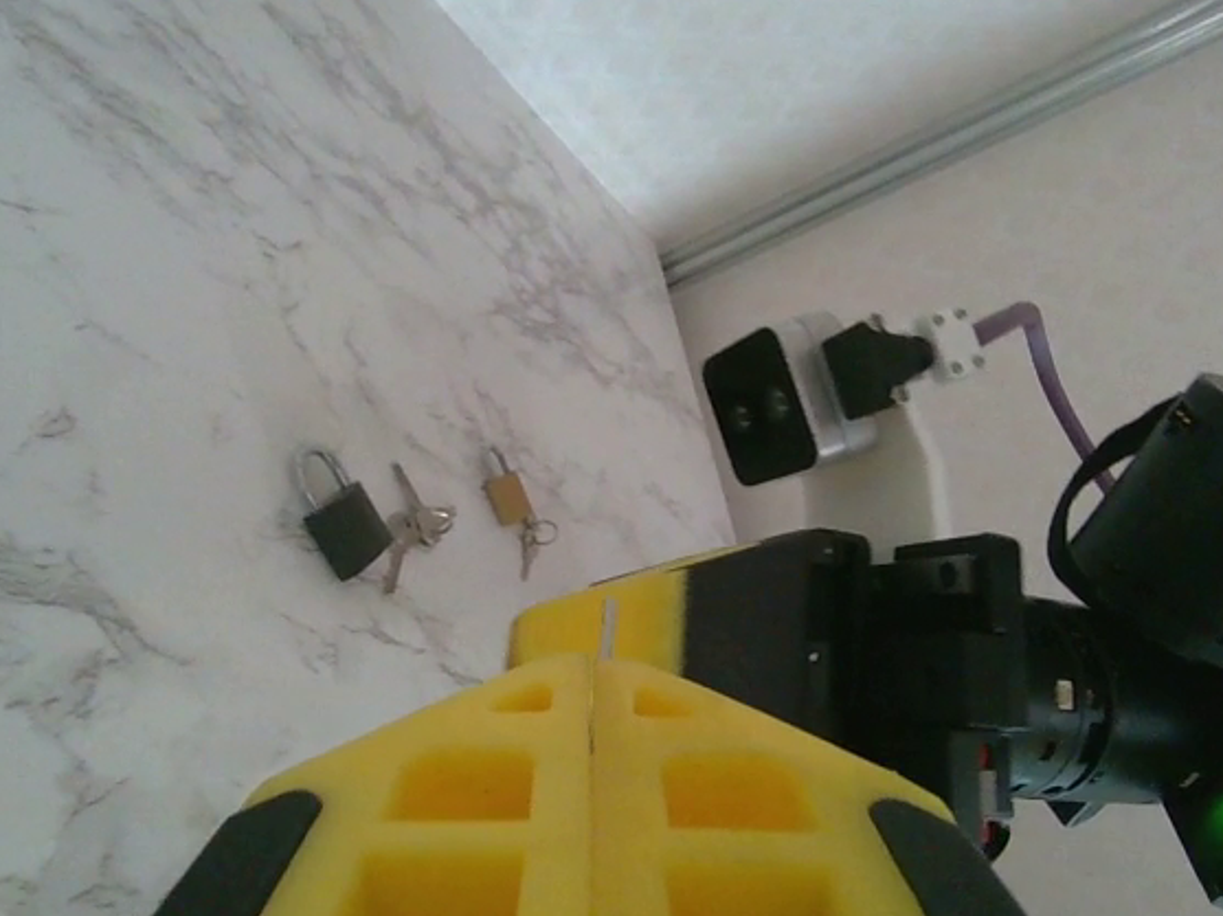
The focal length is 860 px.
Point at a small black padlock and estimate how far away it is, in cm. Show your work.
Location: (348, 528)
Endpoints: (301, 455), (369, 563)
Apparent size = sqrt((369 - 301)**2 + (563 - 455)**2) = 128 px
True size ~ 5.0 cm
Distance = focal length * true size / apparent size = 860 * 5.0 / 128 = 33.6 cm
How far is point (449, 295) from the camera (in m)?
0.482
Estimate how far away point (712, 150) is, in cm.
83.1
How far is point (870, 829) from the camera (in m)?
0.061
